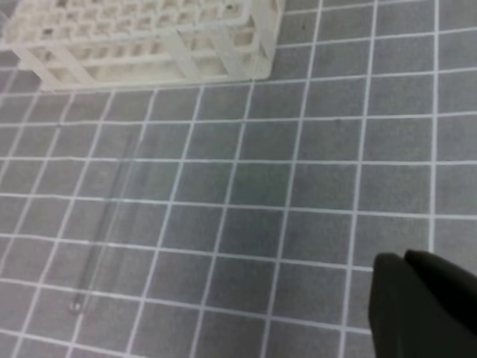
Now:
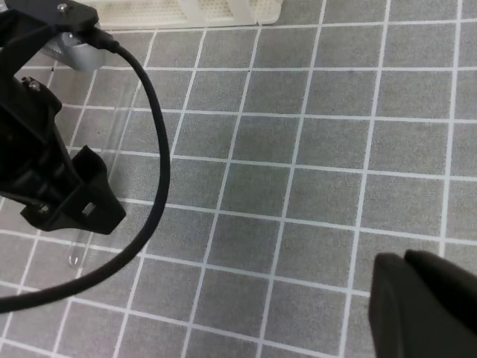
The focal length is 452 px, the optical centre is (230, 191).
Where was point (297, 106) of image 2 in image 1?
[289, 153]
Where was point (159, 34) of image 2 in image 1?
[160, 91]
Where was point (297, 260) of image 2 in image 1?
[293, 300]
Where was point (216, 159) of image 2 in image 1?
[213, 205]
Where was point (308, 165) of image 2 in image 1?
[301, 207]
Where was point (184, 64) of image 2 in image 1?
[183, 117]
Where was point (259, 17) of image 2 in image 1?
[252, 74]
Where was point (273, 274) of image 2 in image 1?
[270, 314]
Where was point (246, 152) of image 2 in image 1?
[242, 197]
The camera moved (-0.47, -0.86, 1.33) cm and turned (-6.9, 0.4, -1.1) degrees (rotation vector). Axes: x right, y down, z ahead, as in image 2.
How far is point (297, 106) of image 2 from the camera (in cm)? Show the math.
Match in image 1: (289, 153)
Lens distortion: small
Without the rotation = (289, 153) rotated by (6.9, -0.4, 1.1) degrees = (288, 99)
Shift in x = 288 - 297 = -9 px, too small to triangulate
Depth by eye ≈ 32.6 cm
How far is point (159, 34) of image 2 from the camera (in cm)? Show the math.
Match in image 1: (160, 91)
Lens distortion: small
Without the rotation = (160, 91) rotated by (6.9, -0.4, 1.1) degrees = (157, 30)
Shift in y = 30 - 34 = -4 px, too small to triangulate
Depth by eye ≈ 39.1 cm
